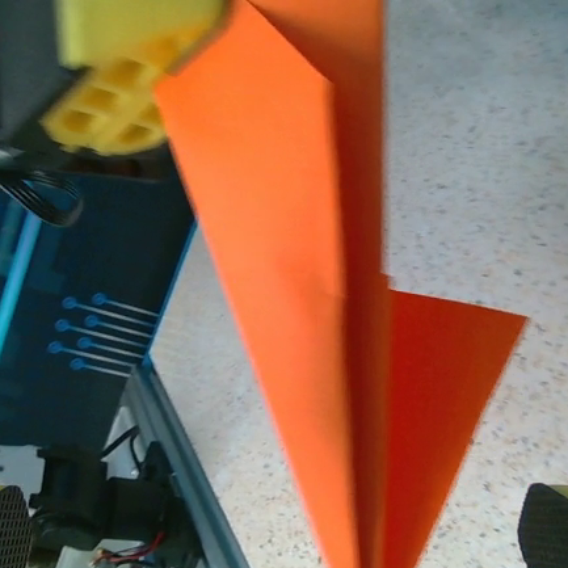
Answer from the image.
Please report the up or down distance, in the wrist camera image, between the gripper's pointing line and the orange paper at (272, 114). (Unit: centimetres) Reply in plain English.
=> According to the wrist camera, the orange paper at (272, 114) sits relative to the claw's center line at 6.3 cm up.
What's the along-axis gap between the gripper tips and the orange paper at (272, 114) in centimetres? Reply in plain English.
=> The gripper's remaining advance to be level with the orange paper at (272, 114) is 4.9 cm.
